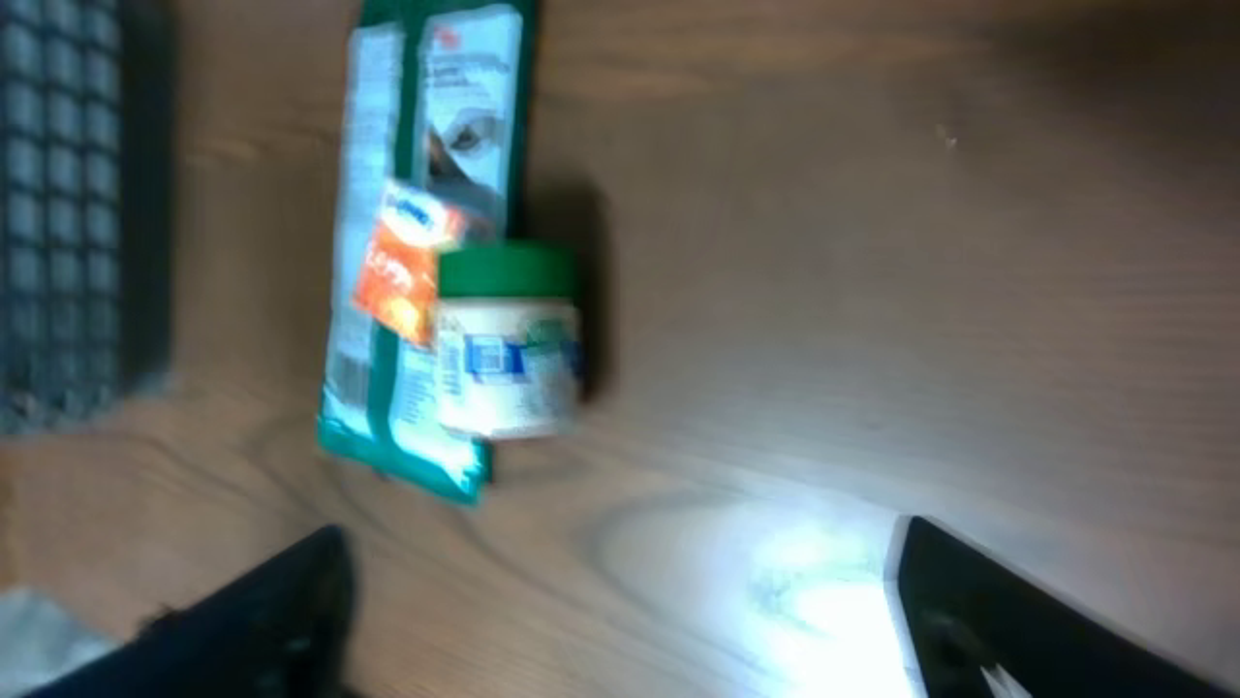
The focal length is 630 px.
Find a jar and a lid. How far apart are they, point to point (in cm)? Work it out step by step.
Jar: pixel (506, 326), depth ≈ 26.4 cm
Lid: pixel (514, 270), depth ≈ 26.7 cm
Gap in the image plane ≈ 2.4 cm
Depth gap = 26.7 - 26.4 = 0.3 cm
Straight-line distance = sqrt(gap in the image plane^2 + depth gap^2) = sqrt(2.4^2 + 0.3^2) = 2.4 cm
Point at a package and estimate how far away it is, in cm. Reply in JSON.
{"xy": [440, 51], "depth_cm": 33.7}
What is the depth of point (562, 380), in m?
0.28
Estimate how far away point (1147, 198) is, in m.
0.20
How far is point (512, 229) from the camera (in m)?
0.33
